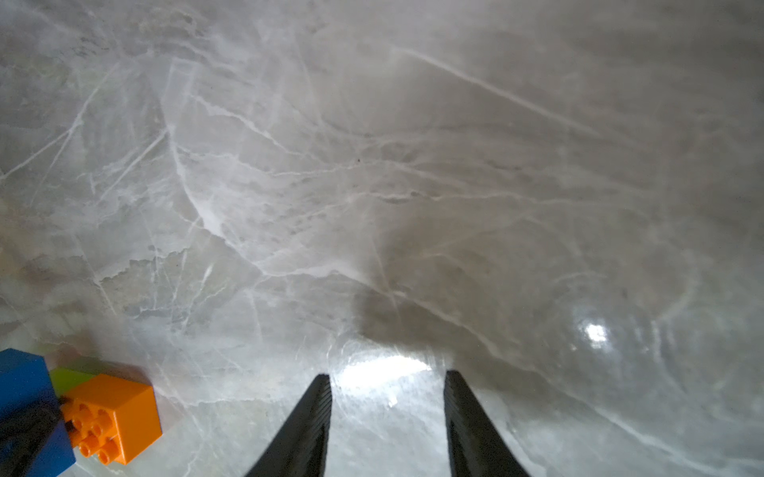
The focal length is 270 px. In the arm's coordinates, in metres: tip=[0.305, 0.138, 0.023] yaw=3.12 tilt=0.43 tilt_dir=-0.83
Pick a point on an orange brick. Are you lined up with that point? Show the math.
Orange brick: pixel (110, 406)
Going straight down, the gripper lands at: (393, 364)
Offset right in the picture ≈ -0.153 m
Offset up in the picture ≈ -0.043 m
Picture right, in the arm's axes = (cos(yaw), sin(yaw)) = (cos(3.12), sin(3.12)) = (-1.000, 0.022)
Picture up, in the arm's axes = (-sin(yaw), cos(yaw)) = (-0.022, -1.000)
Move = offset right * picture right + offset up * picture up = -0.153 * (-1.000, 0.022) + (-0.043) * (-0.022, -1.000) = (0.154, 0.040) m
New position = tip + move = (0.305, 0.138) + (0.154, 0.040) = (0.459, 0.178) m
Distance to move = sqrt(0.154^2 + 0.040^2) = 0.159 m
Lined up (within 0.02 m)? 0.159 >= 0.02, so no
